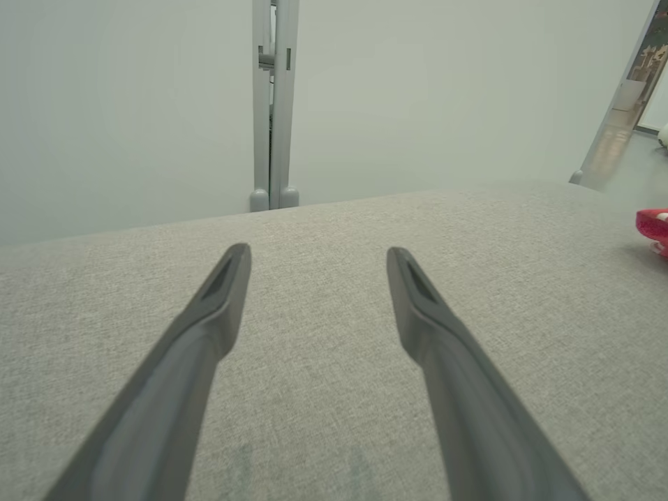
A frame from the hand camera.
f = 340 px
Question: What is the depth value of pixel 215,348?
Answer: About 7.7 centimeters

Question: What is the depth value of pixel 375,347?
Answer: About 19.7 centimeters

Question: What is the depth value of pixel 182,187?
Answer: About 61.4 centimeters

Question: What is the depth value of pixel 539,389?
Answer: About 19.0 centimeters

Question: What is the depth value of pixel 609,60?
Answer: About 93.2 centimeters

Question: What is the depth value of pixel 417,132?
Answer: About 79.0 centimeters

